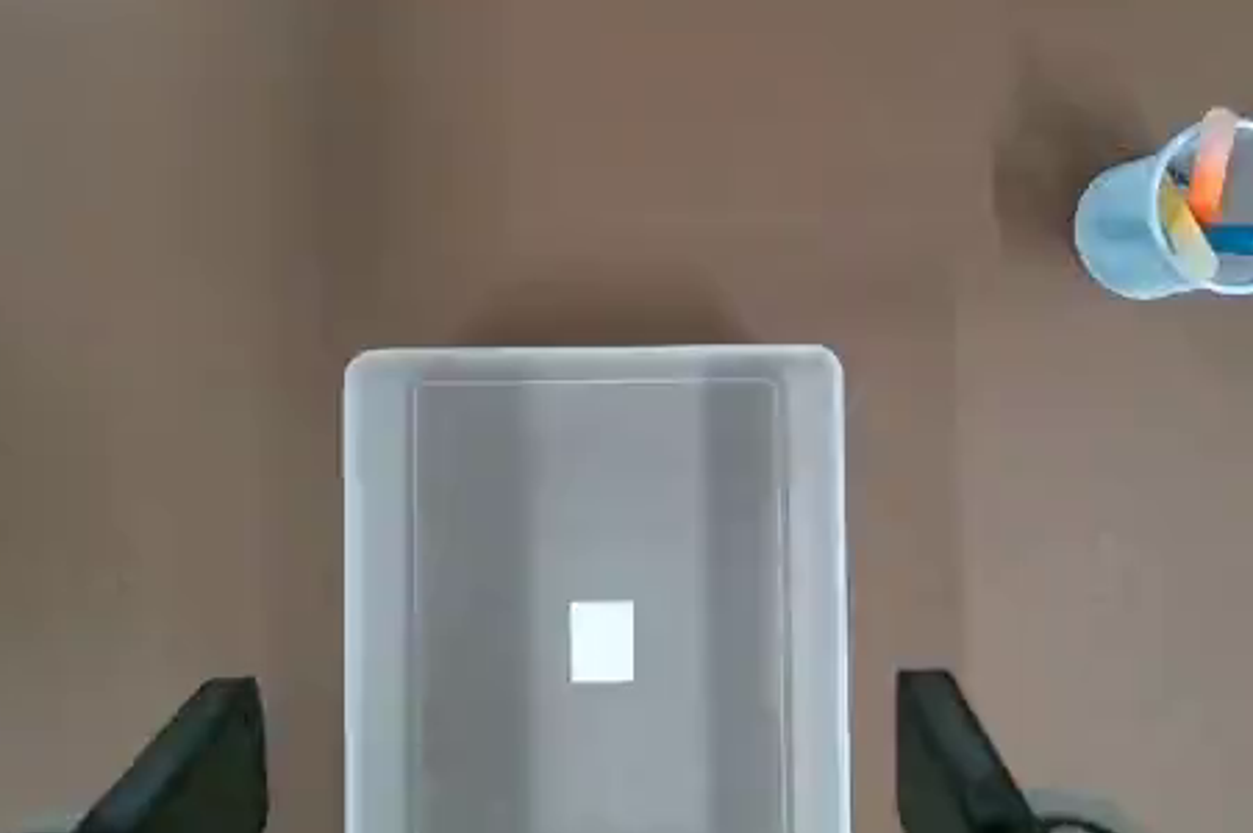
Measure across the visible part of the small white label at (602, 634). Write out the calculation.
Physical span ≈ 4.6 cm
Edges: (602, 601), (602, 684)
Span in pixels = 684 − 601 = 83 px
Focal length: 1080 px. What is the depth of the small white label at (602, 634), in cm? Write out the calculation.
Distance from the camera = focal length × physical span ÷ span in pixels = 1080 × 4.6 ÷ 83 = 59.9 cm
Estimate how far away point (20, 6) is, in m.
0.62
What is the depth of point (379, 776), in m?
0.54
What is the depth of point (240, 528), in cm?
60.2
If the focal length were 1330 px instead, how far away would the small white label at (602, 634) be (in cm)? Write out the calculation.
Distance from the camera = focal length × physical span ÷ span in pixels = 1330 × 4.6 ÷ 83 = 73.7 cm
